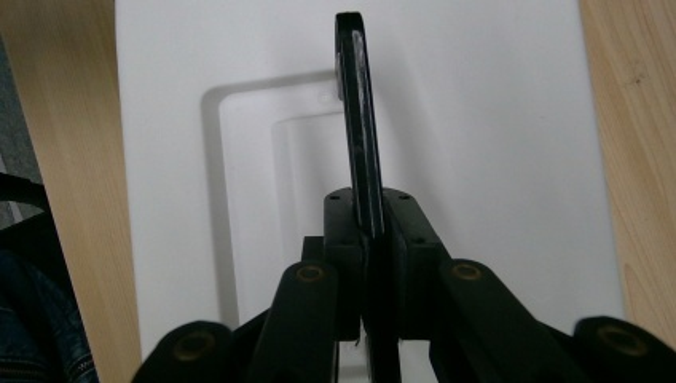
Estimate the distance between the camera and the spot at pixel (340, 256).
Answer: 77 millimeters
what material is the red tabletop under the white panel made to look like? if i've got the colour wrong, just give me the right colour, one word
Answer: Tan
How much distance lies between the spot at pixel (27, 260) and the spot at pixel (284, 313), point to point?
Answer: 452 millimeters
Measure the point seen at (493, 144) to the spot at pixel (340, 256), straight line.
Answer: 106 millimeters
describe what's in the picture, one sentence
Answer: A black gripper holds a thin dark object edge-on above a white panel with a recessed area, which sits on a wood-grain surface.
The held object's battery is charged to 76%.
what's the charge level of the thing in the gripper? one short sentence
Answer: It's charged to 76%.
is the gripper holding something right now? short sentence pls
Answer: Yes, it has a thin dark object between its jaws.
